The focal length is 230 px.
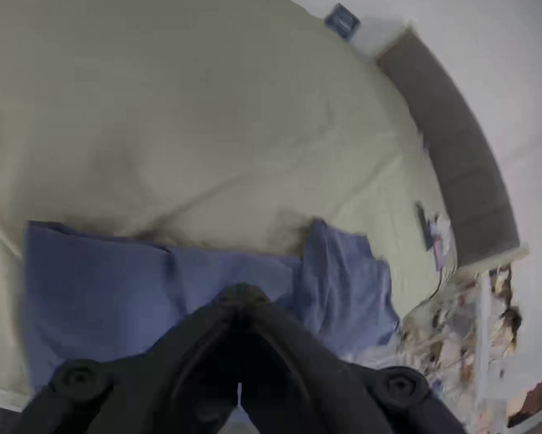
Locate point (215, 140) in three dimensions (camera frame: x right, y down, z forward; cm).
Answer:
(-6.0, -8.5, 24.3)

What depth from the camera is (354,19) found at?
0.85m

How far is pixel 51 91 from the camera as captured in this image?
133 mm

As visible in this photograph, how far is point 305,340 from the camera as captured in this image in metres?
0.07

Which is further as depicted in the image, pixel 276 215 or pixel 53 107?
pixel 276 215

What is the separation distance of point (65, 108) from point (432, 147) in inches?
44.12

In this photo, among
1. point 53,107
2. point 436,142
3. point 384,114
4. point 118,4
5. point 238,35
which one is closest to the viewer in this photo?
point 53,107

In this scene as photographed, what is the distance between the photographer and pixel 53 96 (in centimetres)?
13.5

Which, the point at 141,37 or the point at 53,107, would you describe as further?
the point at 141,37

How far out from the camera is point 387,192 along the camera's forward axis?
1.637ft

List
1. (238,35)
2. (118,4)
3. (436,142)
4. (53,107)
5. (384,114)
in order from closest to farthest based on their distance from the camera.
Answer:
(53,107) < (118,4) < (238,35) < (384,114) < (436,142)

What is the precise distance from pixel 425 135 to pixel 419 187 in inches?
13.74

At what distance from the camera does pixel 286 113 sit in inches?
13.47

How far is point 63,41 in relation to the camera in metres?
0.14

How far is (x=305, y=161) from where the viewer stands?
1.095 ft

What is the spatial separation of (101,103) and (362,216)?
412 mm

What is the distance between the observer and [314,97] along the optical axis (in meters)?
0.42

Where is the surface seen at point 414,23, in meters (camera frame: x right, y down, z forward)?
(0.864, -1.039, 0.840)

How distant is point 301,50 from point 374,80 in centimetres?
51.9

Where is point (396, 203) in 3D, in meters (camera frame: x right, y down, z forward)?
(0.307, -0.025, 0.519)

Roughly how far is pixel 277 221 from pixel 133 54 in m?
0.27

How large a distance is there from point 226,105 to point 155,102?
9.3cm

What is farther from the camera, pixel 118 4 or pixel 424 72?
pixel 424 72
